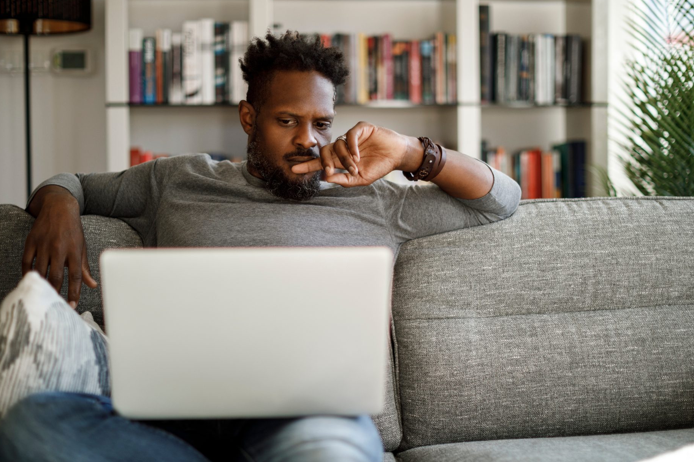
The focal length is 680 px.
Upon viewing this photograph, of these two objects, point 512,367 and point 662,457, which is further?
point 512,367

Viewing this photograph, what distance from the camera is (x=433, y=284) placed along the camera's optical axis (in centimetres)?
144

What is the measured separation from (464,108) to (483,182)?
1.53m

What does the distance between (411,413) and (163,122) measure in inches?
84.5

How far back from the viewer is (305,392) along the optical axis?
2.89 feet

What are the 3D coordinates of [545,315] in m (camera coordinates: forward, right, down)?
(1.45, 0.42, 0.18)

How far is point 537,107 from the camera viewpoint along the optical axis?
124 inches

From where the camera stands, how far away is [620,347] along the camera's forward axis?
140 cm

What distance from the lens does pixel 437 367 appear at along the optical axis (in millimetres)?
1368

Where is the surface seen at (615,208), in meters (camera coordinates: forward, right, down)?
(1.55, 0.61, -0.05)

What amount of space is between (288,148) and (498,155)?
1.62 meters

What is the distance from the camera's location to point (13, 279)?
143 cm

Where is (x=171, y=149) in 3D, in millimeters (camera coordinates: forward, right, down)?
(3097, -794, -369)

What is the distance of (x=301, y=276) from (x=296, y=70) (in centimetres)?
90

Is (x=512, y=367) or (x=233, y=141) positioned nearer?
(x=512, y=367)

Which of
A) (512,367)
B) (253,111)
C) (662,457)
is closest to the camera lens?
(662,457)

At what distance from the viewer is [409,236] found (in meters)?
1.51

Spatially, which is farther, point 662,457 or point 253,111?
point 253,111

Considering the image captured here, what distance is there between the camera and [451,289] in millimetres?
1439

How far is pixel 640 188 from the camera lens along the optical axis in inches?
98.1

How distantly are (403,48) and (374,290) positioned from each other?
7.39 feet

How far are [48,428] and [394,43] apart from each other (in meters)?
2.34

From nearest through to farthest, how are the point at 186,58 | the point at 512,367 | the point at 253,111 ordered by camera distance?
the point at 512,367 < the point at 253,111 < the point at 186,58
